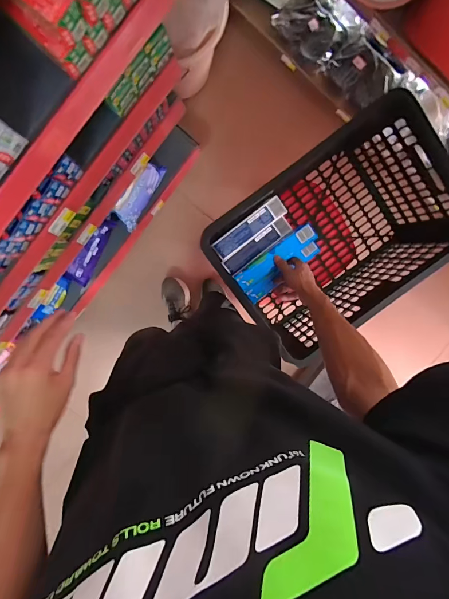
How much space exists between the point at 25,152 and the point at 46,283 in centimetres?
49.0

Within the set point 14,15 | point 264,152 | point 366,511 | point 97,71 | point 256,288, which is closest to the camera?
point 366,511

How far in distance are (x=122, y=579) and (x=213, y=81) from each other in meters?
1.32

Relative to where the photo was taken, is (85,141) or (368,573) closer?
(368,573)

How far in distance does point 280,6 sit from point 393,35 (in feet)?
1.44

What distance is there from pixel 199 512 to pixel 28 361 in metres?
0.25

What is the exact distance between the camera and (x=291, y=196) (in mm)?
871

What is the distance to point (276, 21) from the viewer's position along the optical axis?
1050 millimetres

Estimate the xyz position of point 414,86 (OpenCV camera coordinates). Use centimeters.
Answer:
(63.7, -71.5, 108.5)

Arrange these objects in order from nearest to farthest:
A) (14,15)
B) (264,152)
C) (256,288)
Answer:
(14,15) < (256,288) < (264,152)

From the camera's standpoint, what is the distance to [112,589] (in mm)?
184

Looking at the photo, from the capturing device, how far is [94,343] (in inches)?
48.60

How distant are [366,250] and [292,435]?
2.532 ft

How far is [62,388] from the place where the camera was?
37.8 centimetres

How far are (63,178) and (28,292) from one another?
392 mm

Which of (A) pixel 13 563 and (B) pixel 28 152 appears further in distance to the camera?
(B) pixel 28 152

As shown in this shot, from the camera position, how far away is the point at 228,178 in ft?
4.37

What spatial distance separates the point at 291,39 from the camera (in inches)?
41.68

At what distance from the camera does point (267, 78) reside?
116.8 cm

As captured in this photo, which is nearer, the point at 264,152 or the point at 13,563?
the point at 13,563

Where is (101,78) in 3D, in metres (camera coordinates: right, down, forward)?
(-0.182, -0.326, 0.476)

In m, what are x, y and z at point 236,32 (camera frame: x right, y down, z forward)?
(0.039, -0.877, 1.062)

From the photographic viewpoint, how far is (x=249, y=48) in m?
1.10
